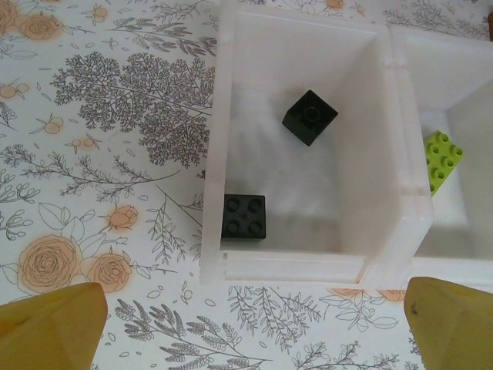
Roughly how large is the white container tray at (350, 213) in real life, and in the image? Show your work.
Actual span: about 17.8 cm
Edges: (314, 281), (328, 18)
Span in pixels = sqrt((328 - 314)^2 + (281 - 18)^2) = 263 px
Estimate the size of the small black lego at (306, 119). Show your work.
Actual span: about 3.6 cm
Edges: (294, 133), (323, 101)
Span in pixels = sqrt((323 - 294)^2 + (133 - 101)^2) = 43 px
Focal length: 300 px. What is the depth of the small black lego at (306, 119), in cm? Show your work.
Distance = focal length * actual span / span in pixels = 300 * 3.6 / 43 = 25.1 cm
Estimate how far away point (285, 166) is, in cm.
25.2
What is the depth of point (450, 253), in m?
0.25
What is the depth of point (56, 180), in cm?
22.3
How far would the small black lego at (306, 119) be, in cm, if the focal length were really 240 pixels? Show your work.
Distance = focal length * actual span / span in pixels = 240 * 3.6 / 43 = 20.1 cm
